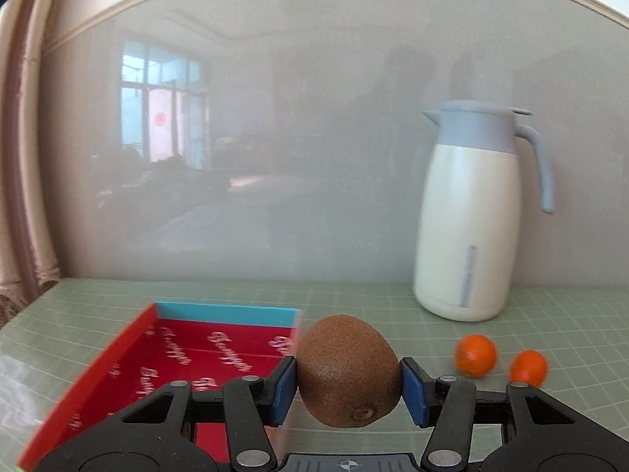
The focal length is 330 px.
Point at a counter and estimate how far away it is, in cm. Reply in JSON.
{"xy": [568, 333], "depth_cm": 35.3}
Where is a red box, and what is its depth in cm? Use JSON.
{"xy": [131, 377], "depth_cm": 25.5}
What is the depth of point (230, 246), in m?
0.498
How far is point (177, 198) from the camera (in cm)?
46.8
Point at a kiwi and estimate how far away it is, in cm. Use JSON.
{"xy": [350, 373], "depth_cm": 12.1}
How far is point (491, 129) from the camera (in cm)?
30.4
